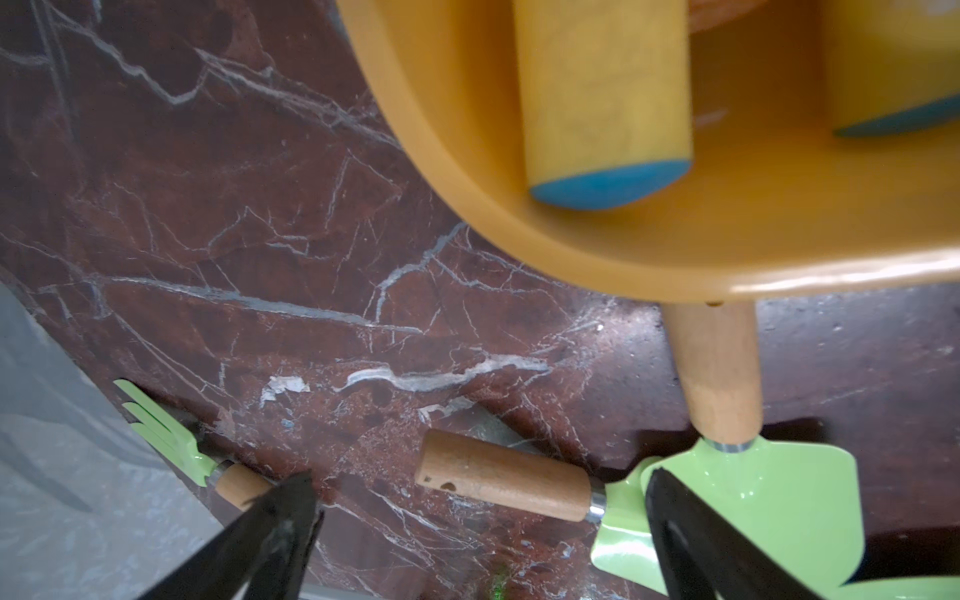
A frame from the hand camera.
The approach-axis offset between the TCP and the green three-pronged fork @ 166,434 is 13.1 cm.
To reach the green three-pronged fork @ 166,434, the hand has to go left.
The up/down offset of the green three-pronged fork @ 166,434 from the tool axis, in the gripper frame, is 12.3 cm down.
